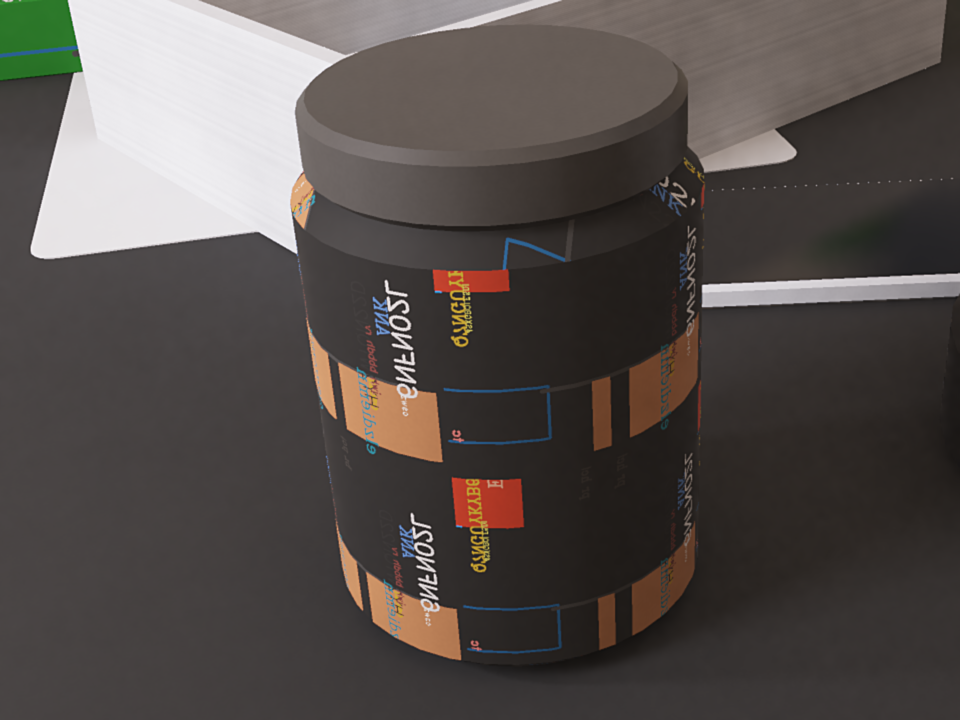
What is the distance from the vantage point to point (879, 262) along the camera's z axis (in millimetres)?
424

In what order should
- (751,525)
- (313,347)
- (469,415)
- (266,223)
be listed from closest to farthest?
(469,415), (313,347), (751,525), (266,223)

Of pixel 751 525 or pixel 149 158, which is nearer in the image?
pixel 751 525

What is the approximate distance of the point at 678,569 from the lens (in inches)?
11.63

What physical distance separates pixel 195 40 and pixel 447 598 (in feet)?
0.881

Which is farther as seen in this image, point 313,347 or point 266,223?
point 266,223

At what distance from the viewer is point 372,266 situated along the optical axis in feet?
0.809

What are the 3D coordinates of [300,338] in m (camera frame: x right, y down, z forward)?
(-0.055, -0.007, 0.423)

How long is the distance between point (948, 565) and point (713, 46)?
0.826 feet

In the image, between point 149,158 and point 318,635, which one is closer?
point 318,635

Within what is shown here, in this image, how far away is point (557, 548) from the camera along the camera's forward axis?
0.271 m

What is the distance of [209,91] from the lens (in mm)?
483

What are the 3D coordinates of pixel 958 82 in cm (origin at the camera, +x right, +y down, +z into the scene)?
(19.9, -11.5, 57.8)

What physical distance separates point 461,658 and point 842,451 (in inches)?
4.83

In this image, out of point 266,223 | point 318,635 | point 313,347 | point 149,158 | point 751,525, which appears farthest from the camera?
point 149,158

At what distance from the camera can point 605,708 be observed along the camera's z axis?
0.922ft

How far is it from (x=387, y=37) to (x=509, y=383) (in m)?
0.430

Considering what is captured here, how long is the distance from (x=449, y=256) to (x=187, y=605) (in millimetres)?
123

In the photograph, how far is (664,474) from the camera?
277 mm

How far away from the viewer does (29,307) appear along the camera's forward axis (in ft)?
1.488

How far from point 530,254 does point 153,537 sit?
14.7 cm

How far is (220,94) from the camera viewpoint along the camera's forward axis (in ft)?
1.565

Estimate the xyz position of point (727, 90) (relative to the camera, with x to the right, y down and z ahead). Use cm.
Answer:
(9.2, -10.1, 51.9)
